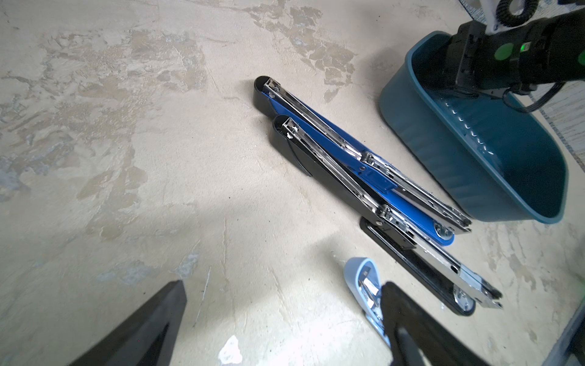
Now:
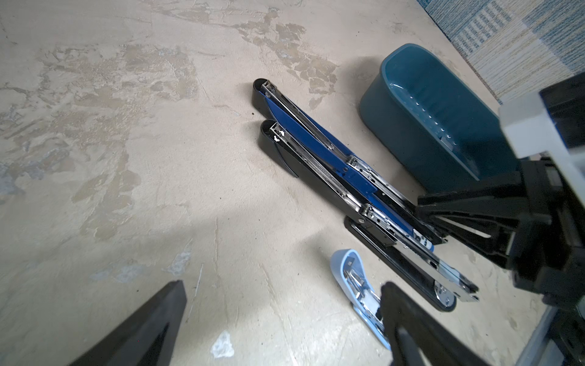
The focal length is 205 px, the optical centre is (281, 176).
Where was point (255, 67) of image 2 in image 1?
[267, 55]
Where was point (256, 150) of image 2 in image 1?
[267, 147]
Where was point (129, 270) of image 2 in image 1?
[136, 271]
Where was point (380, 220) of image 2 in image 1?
[399, 223]
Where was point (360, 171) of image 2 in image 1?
[378, 168]
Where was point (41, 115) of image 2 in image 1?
[44, 106]
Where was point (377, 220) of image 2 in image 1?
[396, 223]
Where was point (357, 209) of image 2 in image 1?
[374, 210]
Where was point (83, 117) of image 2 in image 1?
[88, 109]
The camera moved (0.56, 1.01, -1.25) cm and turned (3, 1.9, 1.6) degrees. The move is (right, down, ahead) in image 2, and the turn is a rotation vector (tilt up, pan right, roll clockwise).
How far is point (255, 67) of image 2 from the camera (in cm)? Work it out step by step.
In image 1: (267, 55)
Lens distortion: small, but non-square pixels can throw off triangulation
Estimated depth: about 28.8 cm
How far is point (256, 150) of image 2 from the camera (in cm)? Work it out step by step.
In image 1: (267, 147)
Lens distortion: small
With the camera's turn undone = (267, 147) rotated by (-3, -1.9, -1.6) degrees = (260, 158)
Shift in y = 158 - 150 = 8 px, too small to triangulate
Estimated depth: about 23.7 cm
